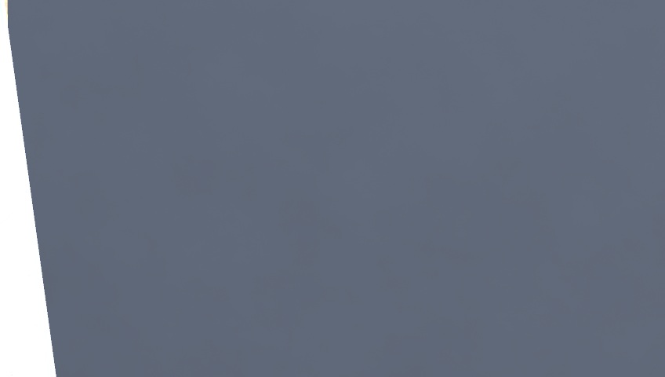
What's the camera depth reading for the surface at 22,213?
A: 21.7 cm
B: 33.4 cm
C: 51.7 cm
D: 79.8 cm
D
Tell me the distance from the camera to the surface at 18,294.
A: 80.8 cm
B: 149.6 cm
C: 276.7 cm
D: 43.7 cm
A
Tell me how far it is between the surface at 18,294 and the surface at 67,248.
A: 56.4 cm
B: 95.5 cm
A
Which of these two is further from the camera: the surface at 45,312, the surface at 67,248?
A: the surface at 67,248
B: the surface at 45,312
A
